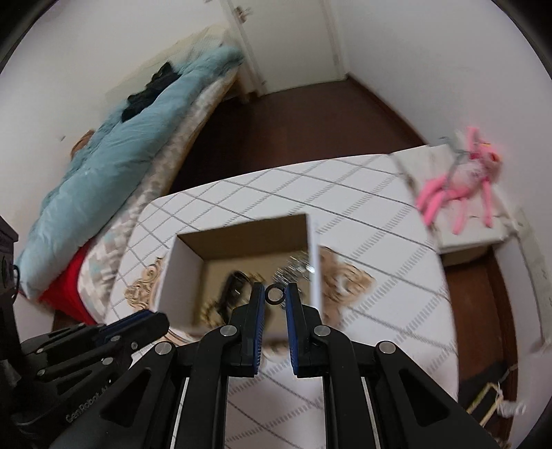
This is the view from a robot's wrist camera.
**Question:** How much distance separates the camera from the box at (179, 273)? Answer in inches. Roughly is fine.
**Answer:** 10 inches

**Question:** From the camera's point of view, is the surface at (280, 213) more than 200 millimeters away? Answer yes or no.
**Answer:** yes

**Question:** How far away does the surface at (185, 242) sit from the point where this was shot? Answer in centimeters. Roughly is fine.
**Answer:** 27 centimeters

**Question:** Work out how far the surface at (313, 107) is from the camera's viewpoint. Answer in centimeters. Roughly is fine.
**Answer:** 142 centimeters

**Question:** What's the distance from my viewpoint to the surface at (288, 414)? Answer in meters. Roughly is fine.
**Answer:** 0.17 meters

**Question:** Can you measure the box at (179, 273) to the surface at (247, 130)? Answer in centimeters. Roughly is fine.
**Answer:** 146 centimeters

